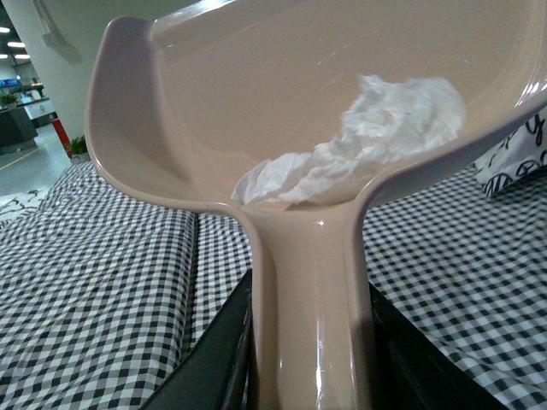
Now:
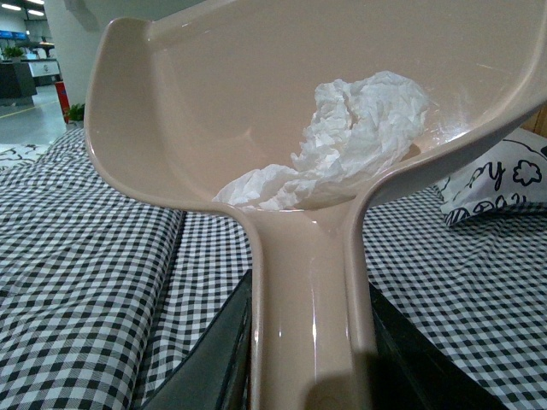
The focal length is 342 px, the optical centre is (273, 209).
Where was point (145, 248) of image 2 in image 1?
[158, 290]
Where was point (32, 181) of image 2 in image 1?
[31, 234]
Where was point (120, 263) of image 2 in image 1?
[132, 315]
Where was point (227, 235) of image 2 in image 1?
[246, 252]
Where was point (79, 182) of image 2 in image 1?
[80, 225]
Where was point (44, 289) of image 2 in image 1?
[50, 365]
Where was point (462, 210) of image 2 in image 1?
[503, 176]
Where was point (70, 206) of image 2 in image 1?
[72, 255]
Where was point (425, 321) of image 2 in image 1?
[493, 321]
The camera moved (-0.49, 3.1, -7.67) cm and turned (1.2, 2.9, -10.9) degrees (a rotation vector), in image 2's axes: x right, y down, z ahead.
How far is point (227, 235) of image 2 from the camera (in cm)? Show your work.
In image 1: (246, 252)
Lens distortion: small
Without the rotation = (246, 252) rotated by (-1.2, -2.9, 10.9) degrees = (220, 252)
Disparity in y = 252 - 235 = 17 px
Pixels from centre = 252 - 209 = 43 px
Depth = (focal length × move down - pixels from centre × move ahead) / disparity = (342 × 3.1 - 43 × (-7.67)) / 17 = (1060.2 - (-329.81)) / 17 = 1390.01 / 17 = 81.8 cm
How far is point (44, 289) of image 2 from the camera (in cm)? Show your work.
In image 1: (50, 365)
Lens distortion: small
Without the rotation = (50, 365) rotated by (-1.2, -2.9, 10.9) degrees = (-5, 331)
Disparity in x = -5 - 44 = -49 px
Pixels from centre = -5 - 273 = -278 px
Depth = (focal length × move right - pixels from centre × move ahead) / disparity = (342 × (-0.49) - (-278) × (-7.67)) / (-49) = (-167.58 - 2132.26) / (-49) = -2299.84 / (-49) = 46.9 cm
